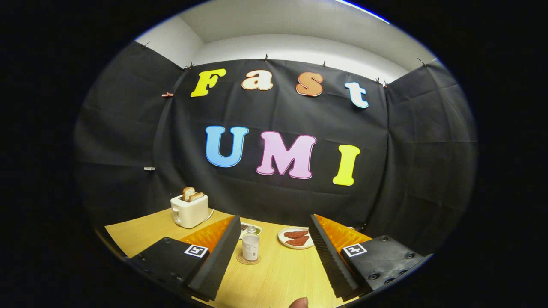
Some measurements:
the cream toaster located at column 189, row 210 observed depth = 50.4 cm
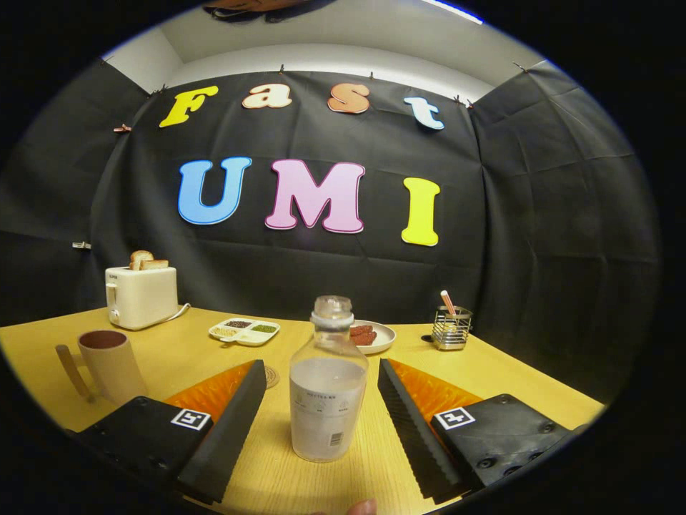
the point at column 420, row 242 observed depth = 83.3 cm
